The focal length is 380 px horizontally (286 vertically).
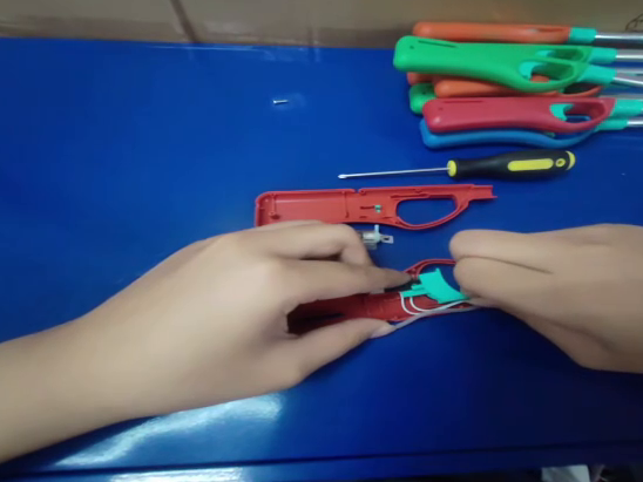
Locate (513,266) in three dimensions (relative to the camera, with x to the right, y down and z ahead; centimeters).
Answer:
(7.6, 1.4, 14.0)

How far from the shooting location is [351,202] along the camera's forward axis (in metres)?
0.24

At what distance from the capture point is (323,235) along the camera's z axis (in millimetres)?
167

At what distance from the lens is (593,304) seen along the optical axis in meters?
0.12

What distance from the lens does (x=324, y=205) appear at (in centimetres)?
23.6

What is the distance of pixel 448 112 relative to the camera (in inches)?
9.28

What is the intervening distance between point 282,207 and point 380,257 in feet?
0.24

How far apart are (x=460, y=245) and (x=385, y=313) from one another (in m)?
0.07

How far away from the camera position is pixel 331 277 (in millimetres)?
151

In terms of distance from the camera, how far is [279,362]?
0.496 ft

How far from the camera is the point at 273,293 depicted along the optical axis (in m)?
0.14

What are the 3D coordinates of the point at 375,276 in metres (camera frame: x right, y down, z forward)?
(0.025, 0.022, 0.173)

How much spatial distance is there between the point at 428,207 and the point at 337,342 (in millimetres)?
128

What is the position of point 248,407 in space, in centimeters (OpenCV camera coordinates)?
(-3.3, 10.3, 18.7)

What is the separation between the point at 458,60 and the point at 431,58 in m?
0.02

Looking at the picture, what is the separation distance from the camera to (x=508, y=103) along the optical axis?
240 mm

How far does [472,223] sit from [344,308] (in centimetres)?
10.9
